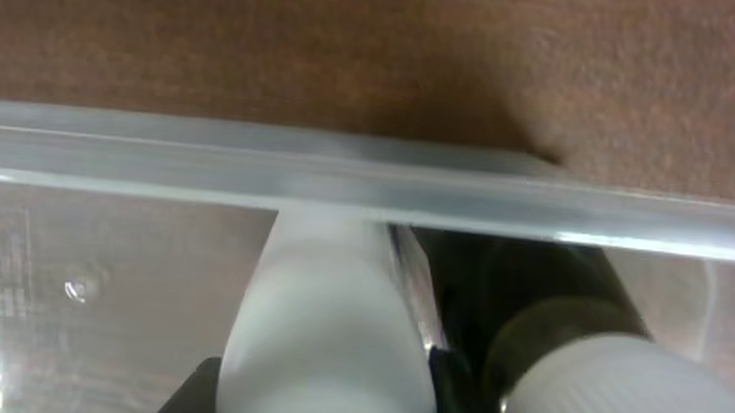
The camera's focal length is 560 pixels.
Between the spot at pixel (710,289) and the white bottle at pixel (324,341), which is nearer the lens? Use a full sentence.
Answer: For the white bottle at pixel (324,341) versus the spot at pixel (710,289), closer to the camera is the white bottle at pixel (324,341).
